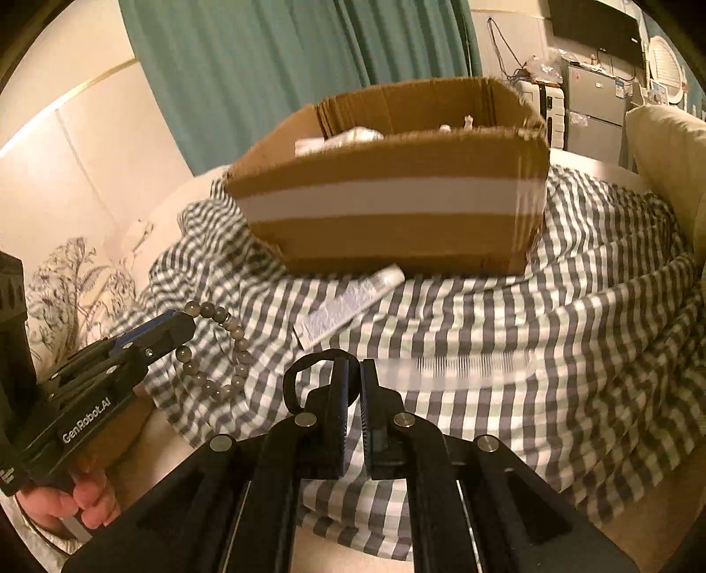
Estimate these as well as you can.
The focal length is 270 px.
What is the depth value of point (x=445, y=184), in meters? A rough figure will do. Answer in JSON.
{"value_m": 0.17}
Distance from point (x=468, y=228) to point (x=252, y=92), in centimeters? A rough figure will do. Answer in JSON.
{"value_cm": 125}
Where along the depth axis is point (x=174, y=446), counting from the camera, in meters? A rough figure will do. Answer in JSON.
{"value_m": 0.20}
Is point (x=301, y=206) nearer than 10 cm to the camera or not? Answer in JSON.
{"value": false}
